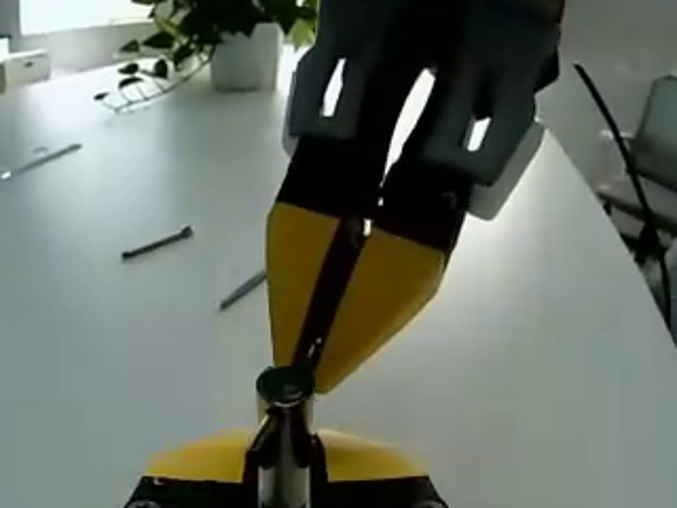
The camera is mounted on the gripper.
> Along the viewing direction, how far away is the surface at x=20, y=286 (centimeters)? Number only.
20.8
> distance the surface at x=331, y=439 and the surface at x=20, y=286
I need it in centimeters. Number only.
20.7
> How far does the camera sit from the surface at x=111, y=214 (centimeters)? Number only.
29.7
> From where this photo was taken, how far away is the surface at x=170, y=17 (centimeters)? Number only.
67.5
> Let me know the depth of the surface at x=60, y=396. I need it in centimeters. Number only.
15.2
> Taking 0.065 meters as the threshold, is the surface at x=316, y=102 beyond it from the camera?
yes
